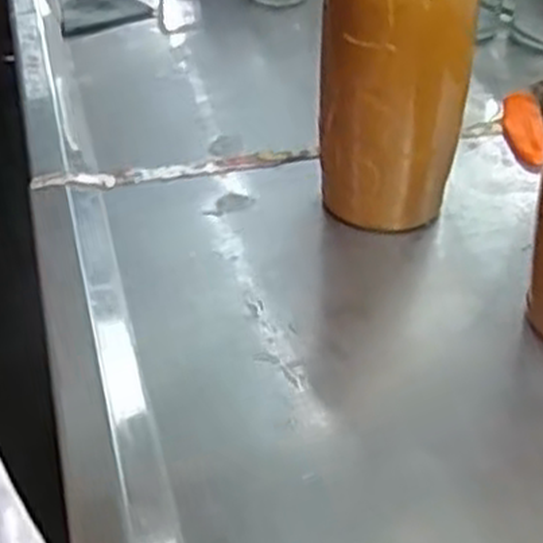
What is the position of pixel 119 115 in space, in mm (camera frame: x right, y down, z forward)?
(-127, -130, 778)

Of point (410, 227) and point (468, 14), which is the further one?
point (410, 227)

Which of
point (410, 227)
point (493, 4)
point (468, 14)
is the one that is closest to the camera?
point (468, 14)

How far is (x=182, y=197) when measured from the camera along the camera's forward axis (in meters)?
0.602

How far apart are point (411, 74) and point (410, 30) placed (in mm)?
27

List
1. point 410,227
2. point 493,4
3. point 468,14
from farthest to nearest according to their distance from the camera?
1. point 493,4
2. point 410,227
3. point 468,14

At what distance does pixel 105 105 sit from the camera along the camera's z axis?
2.528 feet

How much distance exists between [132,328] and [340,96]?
0.202m

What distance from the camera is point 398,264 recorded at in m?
0.589

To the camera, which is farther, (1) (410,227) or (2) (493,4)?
(2) (493,4)

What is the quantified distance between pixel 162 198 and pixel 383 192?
0.472 feet

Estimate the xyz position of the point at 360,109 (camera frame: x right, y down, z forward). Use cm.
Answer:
(5.0, -9.0, 52.7)

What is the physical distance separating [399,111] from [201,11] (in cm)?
41.5

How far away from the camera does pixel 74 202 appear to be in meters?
0.601

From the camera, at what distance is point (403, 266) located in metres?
0.588

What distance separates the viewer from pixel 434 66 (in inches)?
20.09

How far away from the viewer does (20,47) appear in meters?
0.747

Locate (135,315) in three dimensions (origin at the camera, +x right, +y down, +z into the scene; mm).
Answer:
(-87, 28, 608)

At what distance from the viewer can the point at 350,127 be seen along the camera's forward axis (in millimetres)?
536

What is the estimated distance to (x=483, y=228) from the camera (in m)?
0.584

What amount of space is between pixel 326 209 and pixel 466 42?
13.9cm

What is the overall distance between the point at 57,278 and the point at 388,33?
26.3cm
